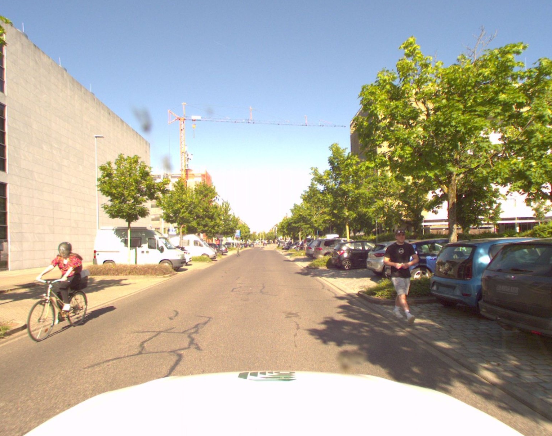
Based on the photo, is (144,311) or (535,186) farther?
(535,186)

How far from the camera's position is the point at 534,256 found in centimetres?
464

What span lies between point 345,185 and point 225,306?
42.0 ft

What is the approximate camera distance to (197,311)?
25.6ft

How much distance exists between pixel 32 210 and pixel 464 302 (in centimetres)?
2603

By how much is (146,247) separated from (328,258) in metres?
10.4

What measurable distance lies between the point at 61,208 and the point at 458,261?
28.3 metres

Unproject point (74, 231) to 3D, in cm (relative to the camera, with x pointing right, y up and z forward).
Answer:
(-1675, -109, 2821)

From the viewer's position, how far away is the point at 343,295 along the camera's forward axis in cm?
1005

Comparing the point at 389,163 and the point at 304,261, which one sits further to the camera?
the point at 304,261

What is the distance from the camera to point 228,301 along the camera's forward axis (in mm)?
8985

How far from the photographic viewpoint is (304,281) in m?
13.4

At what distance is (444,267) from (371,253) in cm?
662

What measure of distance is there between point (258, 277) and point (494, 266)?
35.3 feet

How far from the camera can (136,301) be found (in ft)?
31.5

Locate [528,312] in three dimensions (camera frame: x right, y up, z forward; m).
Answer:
(3.15, -1.18, 4.46)

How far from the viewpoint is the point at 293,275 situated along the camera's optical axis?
16026 millimetres

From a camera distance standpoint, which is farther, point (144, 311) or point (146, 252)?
point (146, 252)

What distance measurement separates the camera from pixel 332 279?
13802 millimetres

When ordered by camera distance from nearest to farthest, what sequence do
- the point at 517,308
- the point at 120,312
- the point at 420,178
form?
the point at 517,308, the point at 120,312, the point at 420,178

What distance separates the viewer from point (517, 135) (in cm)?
894

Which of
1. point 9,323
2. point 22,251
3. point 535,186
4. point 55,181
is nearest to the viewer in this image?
point 9,323

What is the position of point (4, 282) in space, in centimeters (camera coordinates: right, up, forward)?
(-1145, -270, 1411)
